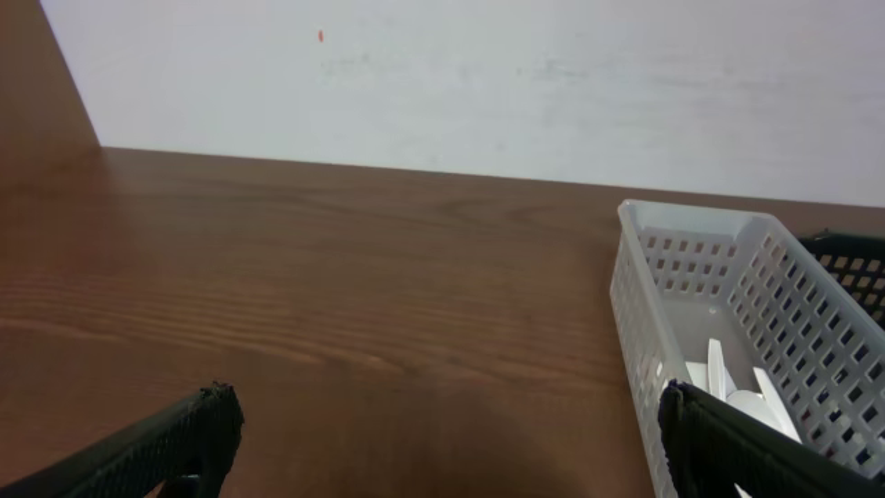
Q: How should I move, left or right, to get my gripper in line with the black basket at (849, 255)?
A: Right.
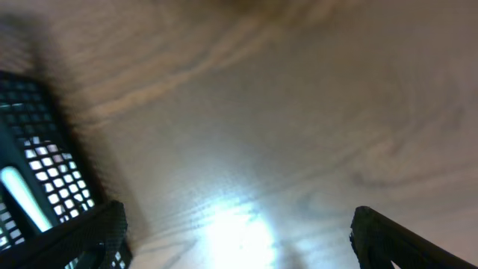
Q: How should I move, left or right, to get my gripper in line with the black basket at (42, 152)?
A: Left.
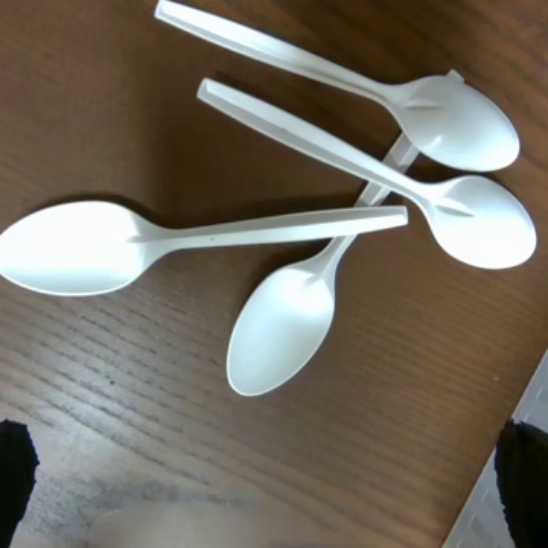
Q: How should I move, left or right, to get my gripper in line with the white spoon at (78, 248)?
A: Left.
